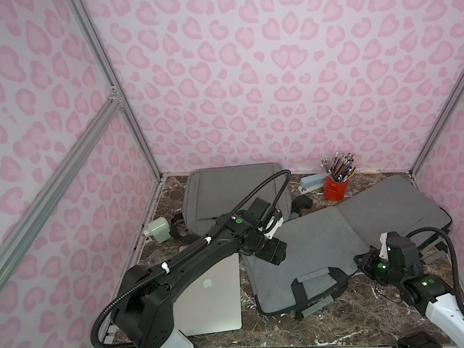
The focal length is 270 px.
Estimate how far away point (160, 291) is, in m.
0.441
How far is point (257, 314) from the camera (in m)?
0.842
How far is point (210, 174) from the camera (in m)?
1.160
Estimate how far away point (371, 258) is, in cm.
73.2
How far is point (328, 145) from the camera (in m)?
1.168
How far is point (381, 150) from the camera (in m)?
1.179
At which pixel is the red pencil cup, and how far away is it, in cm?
(333, 191), 108.4 cm
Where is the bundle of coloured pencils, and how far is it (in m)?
(342, 167), 1.045 m
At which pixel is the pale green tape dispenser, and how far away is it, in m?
(158, 228), 0.961 m
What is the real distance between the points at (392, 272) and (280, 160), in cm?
71.4
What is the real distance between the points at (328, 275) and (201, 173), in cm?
66.8
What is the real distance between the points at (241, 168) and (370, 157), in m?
0.582
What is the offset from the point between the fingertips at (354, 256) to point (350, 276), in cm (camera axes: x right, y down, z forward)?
-2.0, 5.3, -2.6
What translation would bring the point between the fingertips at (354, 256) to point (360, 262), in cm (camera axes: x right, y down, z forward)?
-1.2, -0.7, -9.5
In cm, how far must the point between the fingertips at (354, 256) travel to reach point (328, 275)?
10.1
